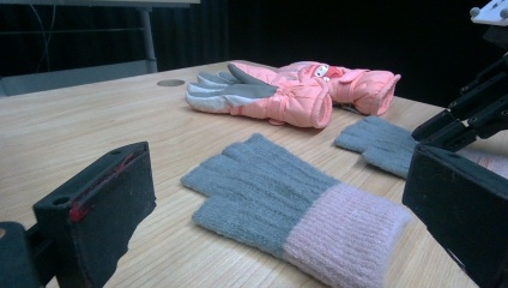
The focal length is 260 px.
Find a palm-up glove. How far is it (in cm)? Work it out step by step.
Location: (277, 207)
Edge pixels: (199, 166), (389, 254)
Size in pixels = sqrt((389 - 199)^2 + (254 - 166)^2) = 209 px
Physical size ≈ 15.4 cm
Distance from the camera = focal length * physical size / size in pixels = 260 * 15.4 / 209 = 19.2 cm
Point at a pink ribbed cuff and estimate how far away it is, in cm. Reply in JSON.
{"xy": [343, 238], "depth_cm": 14.7}
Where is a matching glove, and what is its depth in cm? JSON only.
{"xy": [373, 137], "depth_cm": 28.4}
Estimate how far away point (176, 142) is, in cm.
27.9
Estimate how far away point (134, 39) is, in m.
1.14
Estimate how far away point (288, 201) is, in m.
0.18
